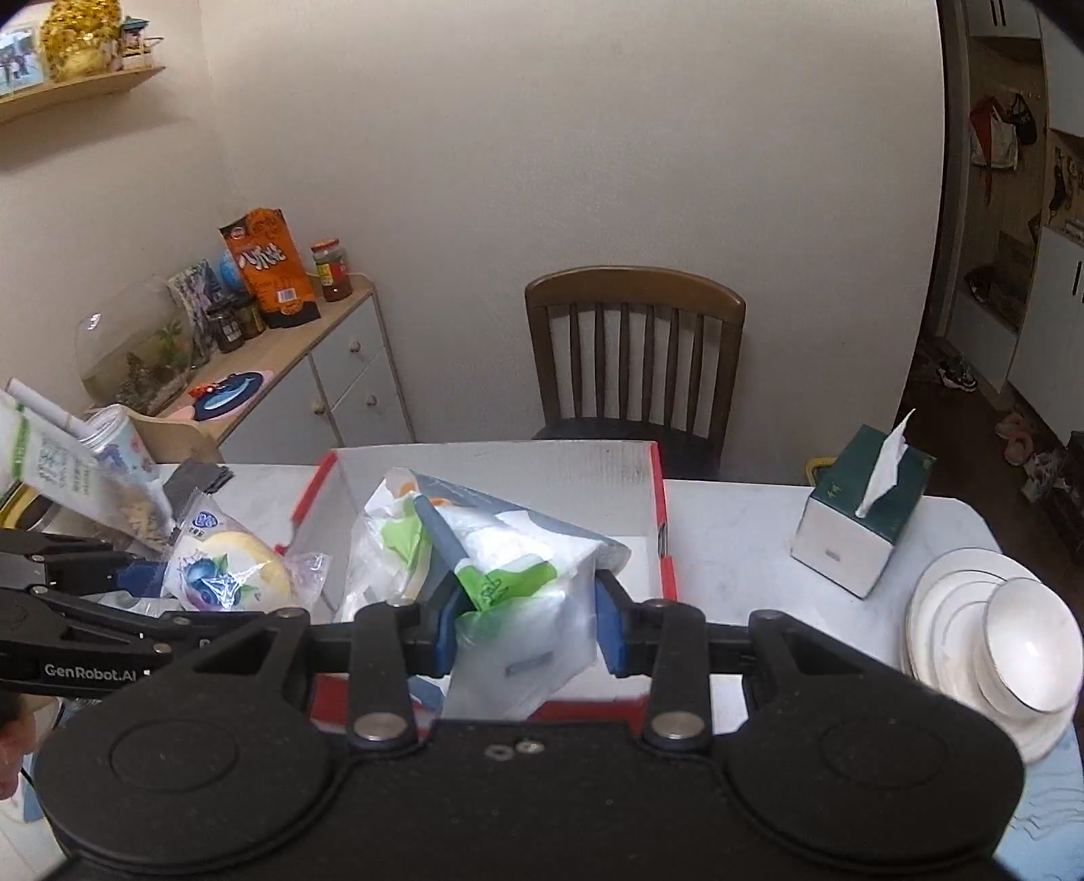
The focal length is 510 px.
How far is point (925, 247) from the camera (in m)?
0.780
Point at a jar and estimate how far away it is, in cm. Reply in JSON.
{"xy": [128, 445], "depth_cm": 56.0}
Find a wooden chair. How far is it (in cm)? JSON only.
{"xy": [646, 287], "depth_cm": 95.6}
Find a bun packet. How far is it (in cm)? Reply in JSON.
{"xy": [230, 569], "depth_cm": 19.4}
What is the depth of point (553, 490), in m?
0.425
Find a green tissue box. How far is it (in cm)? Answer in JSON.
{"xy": [861, 515], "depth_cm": 33.5}
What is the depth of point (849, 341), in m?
0.973
